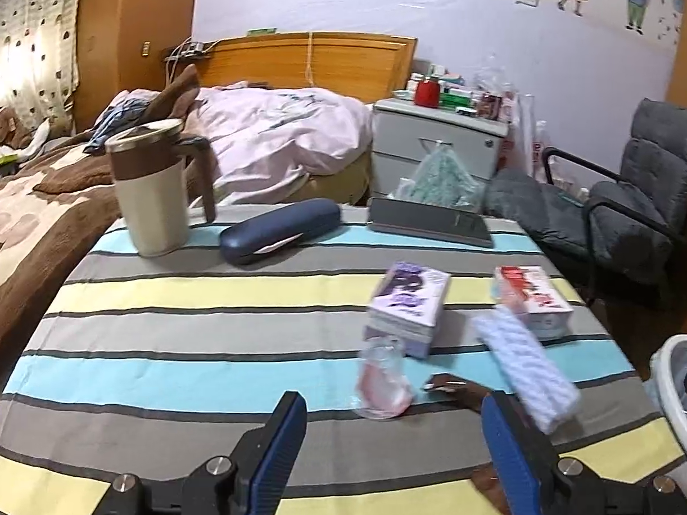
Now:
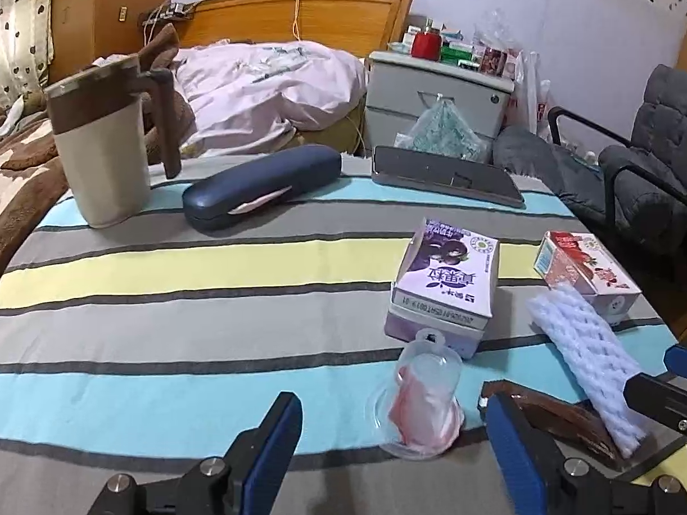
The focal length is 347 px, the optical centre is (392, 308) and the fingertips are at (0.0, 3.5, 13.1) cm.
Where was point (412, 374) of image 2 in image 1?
[374, 361]
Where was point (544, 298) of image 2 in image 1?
[484, 316]
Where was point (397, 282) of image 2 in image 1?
[370, 303]
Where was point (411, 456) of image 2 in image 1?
[373, 417]
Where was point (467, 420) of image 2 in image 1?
[416, 398]
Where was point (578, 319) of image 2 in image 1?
[507, 330]
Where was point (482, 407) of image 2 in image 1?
[426, 390]
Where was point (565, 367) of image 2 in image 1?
[499, 368]
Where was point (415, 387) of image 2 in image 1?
[375, 368]
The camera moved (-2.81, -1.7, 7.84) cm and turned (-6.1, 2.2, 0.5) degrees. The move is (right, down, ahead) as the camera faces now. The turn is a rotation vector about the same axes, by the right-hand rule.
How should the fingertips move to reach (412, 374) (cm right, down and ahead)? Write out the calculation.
In image 1: (374, 361)
Lens distortion: small
With the camera's turn undone = (374, 361) rotated by (6.1, -2.2, -0.5) degrees = (361, 324)
Parallax in x = 361 - 412 = -51 px
Pixels from centre = 361 - 392 = -31 px
Depth = (focal length * move right - pixels from centre * move ahead) / parallax = (347 * (-2.81) - (-31) * 7.84) / (-51) = (-975.07 - (-243.04)) / (-51) = -732.03 / (-51) = 14.4 cm
Right of the camera = (x - centre x) * depth / focal length = (412 - 392) * 14.4 / 347 = 0.8 cm
Down from the camera = (y - centre y) * depth / focal length = (374 - 308) * 14.4 / 347 = 2.7 cm
From the fingertips = (right, down, depth) - fingertips = (0.8, 2.7, 14.4) - (0.0, 3.5, 13.1) = (0.8, -0.8, 1.3) cm
Would the fingertips close on that exact spot? maybe
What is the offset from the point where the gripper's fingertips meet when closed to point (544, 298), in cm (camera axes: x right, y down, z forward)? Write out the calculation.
In image 1: (484, 316)
Lens distortion: too large to triangulate
Estimated depth ≈ 19.5 cm
Right of the camera ≈ 9.2 cm
Down from the camera ≈ -0.6 cm
From the fingertips = (right, down, depth) - fingertips = (9.2, -0.6, 19.5) - (0.0, 3.5, 13.1) = (9.2, -4.1, 6.4) cm
Would the fingertips close on that exact spot? no
